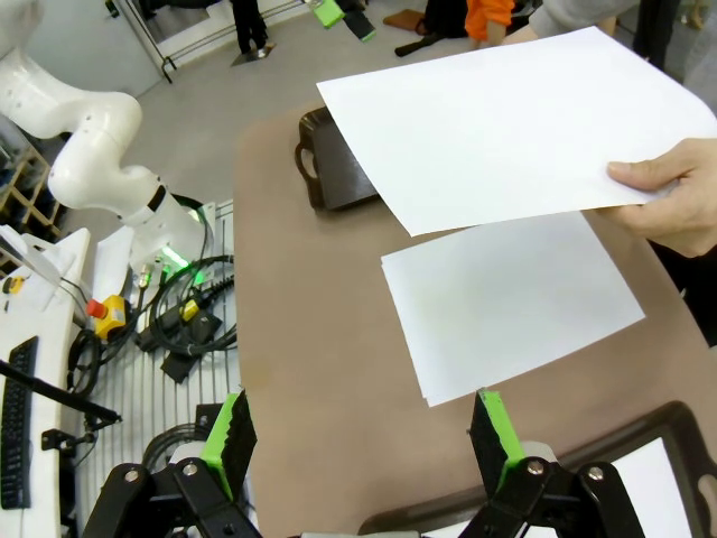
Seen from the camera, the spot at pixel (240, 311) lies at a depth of 579 mm.
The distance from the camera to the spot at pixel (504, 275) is 499 mm.
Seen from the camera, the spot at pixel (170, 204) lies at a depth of 761 mm.
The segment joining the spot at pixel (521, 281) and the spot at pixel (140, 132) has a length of 3480 mm.
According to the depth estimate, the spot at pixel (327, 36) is 2914 mm from the camera.
